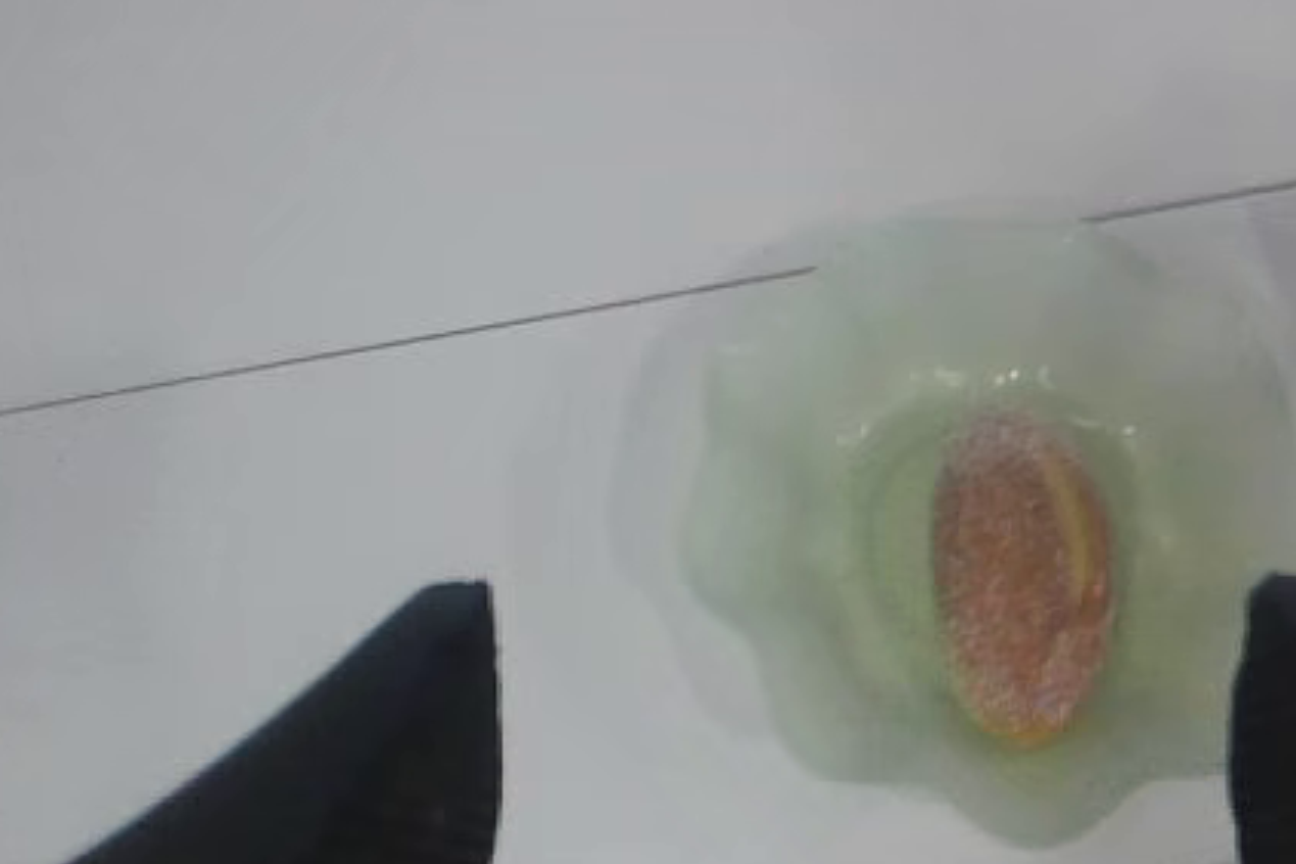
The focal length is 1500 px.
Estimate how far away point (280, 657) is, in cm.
53.9
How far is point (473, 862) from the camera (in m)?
0.11
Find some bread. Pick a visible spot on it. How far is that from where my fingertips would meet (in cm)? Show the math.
Where the fingertips would meet: pixel (867, 687), depth ≈ 12.0 cm
Bread: pixel (1015, 507), depth ≈ 49.4 cm
Ahead = object depth − fingertip depth = 49.4 − 12.0 = 37.4 cm
Right of the fingertips ≈ 5.6 cm
Down from the fingertips ≈ 3.9 cm
Distance = √(ahead² + right² + down²) = √(37.4² + 5.6² + 3.9²) = 38.0 cm
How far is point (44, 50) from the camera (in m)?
0.65
